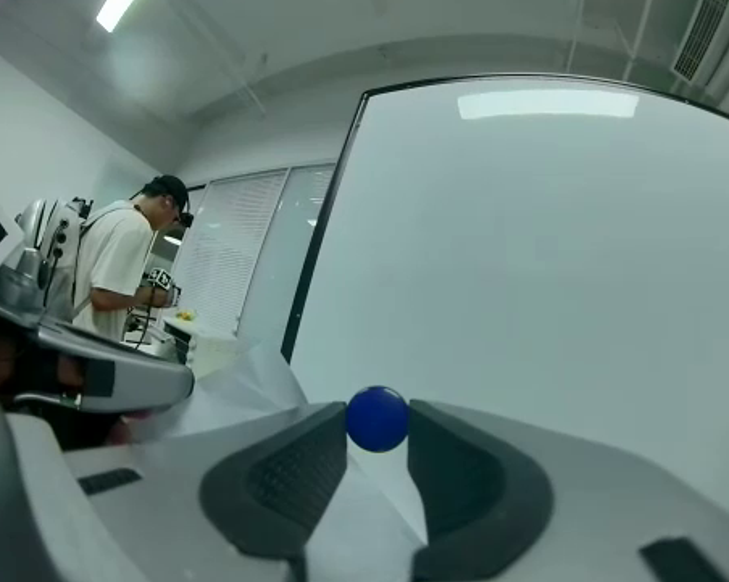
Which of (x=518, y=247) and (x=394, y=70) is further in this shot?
(x=394, y=70)

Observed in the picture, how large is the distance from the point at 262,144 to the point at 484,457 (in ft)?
8.60

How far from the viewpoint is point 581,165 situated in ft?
0.74

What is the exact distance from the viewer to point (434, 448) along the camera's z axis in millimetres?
86

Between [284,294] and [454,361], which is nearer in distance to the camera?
[454,361]

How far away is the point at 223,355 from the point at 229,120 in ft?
9.55

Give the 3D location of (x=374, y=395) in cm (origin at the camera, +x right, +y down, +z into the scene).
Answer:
(0.5, 4.9, 10.8)

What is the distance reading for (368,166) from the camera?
35.6 centimetres

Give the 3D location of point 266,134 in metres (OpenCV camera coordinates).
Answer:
(-0.959, -1.506, 2.032)

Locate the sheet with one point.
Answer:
[360,534]

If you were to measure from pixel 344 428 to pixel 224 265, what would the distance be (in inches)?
77.10

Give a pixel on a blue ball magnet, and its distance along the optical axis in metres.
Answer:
(378, 418), 0.105 metres

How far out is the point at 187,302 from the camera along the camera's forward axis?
5.866ft

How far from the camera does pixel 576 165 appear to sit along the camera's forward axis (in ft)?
0.75

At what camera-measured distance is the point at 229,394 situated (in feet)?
0.47

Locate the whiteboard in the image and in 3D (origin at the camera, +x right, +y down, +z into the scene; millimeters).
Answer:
[587, 278], at (232, -12, 198)

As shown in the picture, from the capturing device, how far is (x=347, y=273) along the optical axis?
31.4 centimetres

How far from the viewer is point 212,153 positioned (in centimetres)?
233.9

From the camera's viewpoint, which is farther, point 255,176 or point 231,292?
point 255,176

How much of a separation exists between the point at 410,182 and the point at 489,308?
0.20 meters
